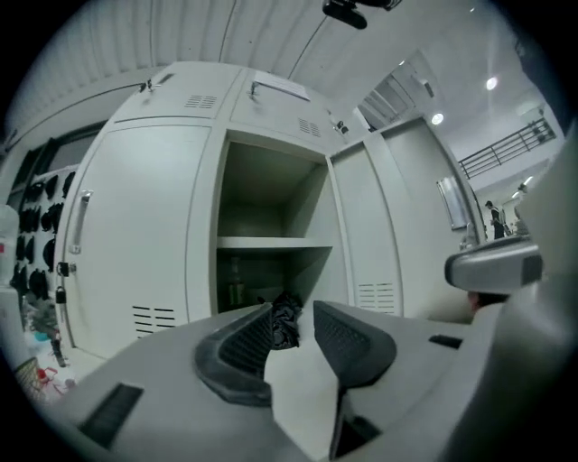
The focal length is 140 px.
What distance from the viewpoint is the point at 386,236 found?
0.22m

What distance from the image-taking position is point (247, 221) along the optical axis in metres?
0.59

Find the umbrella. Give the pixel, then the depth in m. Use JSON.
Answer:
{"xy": [285, 324], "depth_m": 0.412}

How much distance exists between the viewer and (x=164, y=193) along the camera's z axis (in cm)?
15.2

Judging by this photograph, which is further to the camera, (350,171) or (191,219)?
(350,171)

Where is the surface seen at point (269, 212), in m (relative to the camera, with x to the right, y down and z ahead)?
(-0.096, -0.091, 0.641)

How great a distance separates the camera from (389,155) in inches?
8.39

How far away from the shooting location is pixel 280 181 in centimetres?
43.0

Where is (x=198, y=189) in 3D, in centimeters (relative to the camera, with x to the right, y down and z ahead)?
(-13.5, -6.1, 17.4)

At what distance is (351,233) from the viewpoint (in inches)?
10.82

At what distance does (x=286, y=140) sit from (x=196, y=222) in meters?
0.25

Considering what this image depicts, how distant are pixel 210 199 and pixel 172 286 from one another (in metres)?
0.13

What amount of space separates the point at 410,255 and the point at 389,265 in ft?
0.13

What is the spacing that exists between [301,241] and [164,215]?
24.1 cm

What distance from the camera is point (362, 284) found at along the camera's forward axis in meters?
0.24

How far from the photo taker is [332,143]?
1.153 feet

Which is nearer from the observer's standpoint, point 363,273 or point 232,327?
point 232,327
